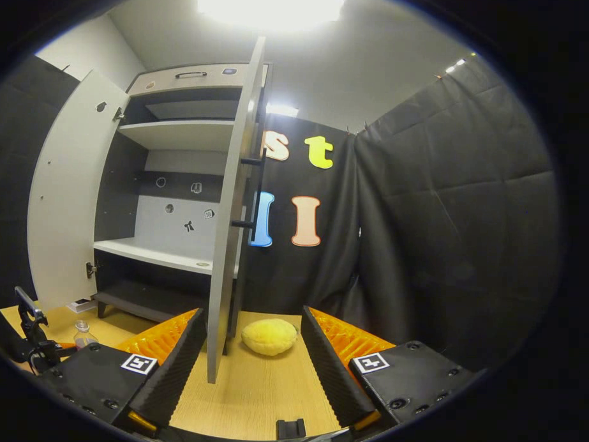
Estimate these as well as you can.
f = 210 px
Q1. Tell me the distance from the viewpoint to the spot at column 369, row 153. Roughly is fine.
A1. 114 cm.

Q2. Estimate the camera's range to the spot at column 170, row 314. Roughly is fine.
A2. 48 cm.

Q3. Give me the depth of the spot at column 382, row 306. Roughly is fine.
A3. 85 cm.

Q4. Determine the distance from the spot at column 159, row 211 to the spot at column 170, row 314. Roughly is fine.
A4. 53 cm.

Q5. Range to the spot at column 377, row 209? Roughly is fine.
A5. 104 cm.

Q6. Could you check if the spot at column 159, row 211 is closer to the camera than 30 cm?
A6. No.

